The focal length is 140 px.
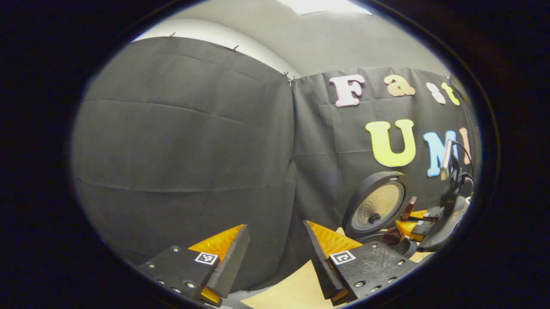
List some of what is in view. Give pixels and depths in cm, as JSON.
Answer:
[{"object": "rice cooker", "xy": [378, 210], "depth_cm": 33.0}]

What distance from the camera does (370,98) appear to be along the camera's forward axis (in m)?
0.742

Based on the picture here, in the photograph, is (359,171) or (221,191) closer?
(221,191)

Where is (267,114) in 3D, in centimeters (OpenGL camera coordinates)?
(-5.0, 30.9, -88.2)

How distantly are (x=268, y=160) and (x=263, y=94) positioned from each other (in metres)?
0.536

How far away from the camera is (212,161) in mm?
552

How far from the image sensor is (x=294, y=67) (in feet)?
8.643

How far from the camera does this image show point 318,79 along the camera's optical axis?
103.1 centimetres

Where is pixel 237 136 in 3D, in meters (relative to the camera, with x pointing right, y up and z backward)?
(-0.193, 0.105, -0.672)

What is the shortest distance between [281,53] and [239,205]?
134.48 inches

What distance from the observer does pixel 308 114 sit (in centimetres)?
104.1

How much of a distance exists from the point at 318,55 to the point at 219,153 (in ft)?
9.580

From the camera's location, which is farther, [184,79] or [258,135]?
[258,135]

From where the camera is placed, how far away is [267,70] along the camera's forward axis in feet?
3.200

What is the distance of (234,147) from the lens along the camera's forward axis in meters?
0.653

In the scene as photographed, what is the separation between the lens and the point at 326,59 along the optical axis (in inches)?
77.65

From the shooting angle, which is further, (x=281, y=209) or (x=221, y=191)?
(x=281, y=209)

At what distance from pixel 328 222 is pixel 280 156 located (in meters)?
0.640
